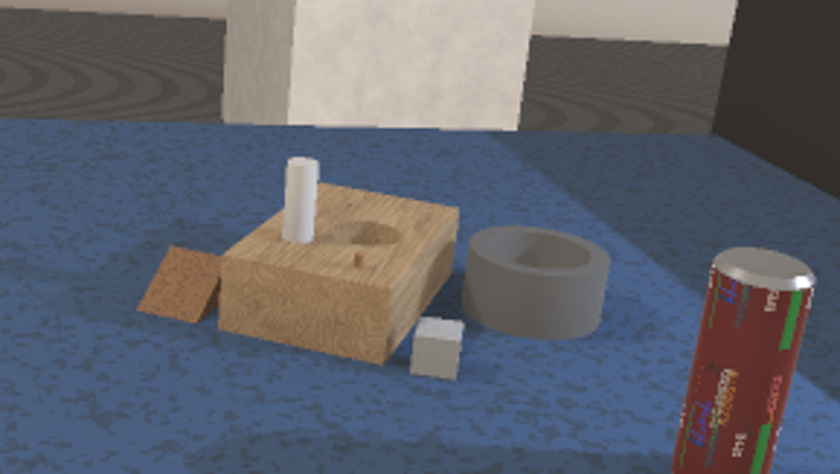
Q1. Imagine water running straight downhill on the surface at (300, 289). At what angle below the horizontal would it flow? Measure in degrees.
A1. 90

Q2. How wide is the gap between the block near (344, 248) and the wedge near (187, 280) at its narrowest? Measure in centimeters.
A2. 1.5

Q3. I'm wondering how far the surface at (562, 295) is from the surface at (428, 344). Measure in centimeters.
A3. 12.1

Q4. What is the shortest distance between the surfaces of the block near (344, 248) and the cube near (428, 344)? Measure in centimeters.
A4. 1.4

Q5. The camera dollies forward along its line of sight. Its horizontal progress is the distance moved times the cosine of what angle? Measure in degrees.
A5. 19

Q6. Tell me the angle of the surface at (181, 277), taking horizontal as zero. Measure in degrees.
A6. 33

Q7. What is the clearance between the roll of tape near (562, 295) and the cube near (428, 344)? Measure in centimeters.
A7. 6.4

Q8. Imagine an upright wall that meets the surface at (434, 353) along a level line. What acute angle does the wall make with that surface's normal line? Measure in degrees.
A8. 89

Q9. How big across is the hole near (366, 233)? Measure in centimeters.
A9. 5.2

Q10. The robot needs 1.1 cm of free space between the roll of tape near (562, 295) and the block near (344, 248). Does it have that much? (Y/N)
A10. Y

